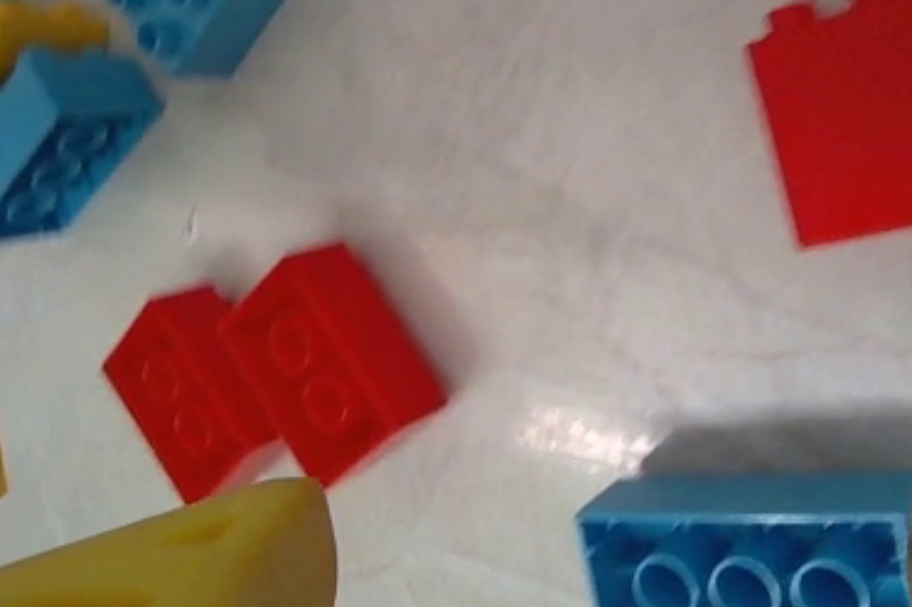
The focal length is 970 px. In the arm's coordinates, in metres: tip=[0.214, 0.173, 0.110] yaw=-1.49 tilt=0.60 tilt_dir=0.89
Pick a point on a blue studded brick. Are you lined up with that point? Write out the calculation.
Blue studded brick: at (750, 581)
Going straight down, the gripper lands at: (855, 320)
Error right in the image ≈ -0.016 m
Error up in the image ≈ -0.047 m
Image right, in the arm's axes = (cos(yaw), sin(yaw)) = (cos(-1.49), sin(-1.49)) = (0.081, -0.997)
Image up, in the arm's axes = (-sin(yaw), cos(yaw)) = (0.997, 0.081)
Move = error right × image right + error up × image up = -0.016 × (0.081, -0.997) + (-0.047) × (0.997, 0.081) = (-0.048, 0.012) m
Goal = tip + move = (0.214, 0.173) + (-0.048, 0.012) = (0.166, 0.185) m
Distance to move = √((-0.048)² + 0.012²) = 0.049 m
Lined up (within 0.02 m)? 0.049 ≥ 0.02, so no
